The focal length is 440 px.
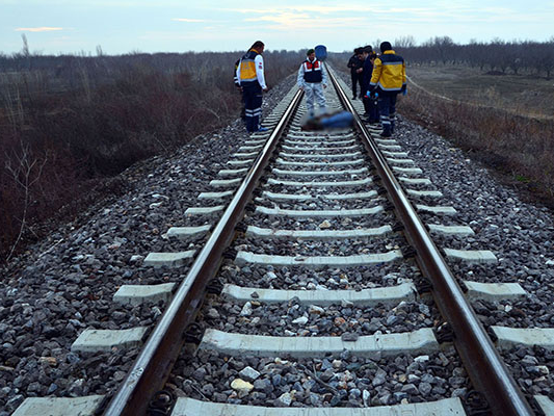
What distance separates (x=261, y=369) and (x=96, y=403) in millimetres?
887

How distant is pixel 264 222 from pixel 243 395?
2.41 m

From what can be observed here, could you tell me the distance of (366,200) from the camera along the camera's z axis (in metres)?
5.21

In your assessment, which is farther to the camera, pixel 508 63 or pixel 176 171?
pixel 508 63

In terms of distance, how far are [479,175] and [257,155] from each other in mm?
3465

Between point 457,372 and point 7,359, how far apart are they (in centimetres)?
275

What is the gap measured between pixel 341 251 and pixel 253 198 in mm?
1476

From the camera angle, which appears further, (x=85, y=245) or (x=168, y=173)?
(x=168, y=173)

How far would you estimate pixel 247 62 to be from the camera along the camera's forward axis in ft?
29.2

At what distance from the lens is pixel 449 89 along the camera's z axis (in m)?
32.6

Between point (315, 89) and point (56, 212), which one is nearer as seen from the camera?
point (56, 212)

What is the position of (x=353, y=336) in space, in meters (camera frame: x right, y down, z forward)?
(0.49, 0.81, 2.74)

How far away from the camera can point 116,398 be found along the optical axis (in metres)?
2.16

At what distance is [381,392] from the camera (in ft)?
7.72

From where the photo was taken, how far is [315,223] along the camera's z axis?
464cm

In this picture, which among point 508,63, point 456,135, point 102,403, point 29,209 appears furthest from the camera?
point 508,63

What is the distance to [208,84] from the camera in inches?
775

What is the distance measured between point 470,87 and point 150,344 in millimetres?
38756

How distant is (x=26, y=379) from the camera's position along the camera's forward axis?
104 inches

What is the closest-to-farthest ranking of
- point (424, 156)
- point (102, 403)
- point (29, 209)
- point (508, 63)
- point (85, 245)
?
point (102, 403) < point (85, 245) < point (29, 209) < point (424, 156) < point (508, 63)

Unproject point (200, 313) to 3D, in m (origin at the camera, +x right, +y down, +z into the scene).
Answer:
(-0.52, 0.72, 3.01)

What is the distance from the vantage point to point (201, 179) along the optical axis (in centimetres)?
648

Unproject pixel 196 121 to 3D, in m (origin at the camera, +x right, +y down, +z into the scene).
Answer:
(-2.17, -2.37, 12.03)
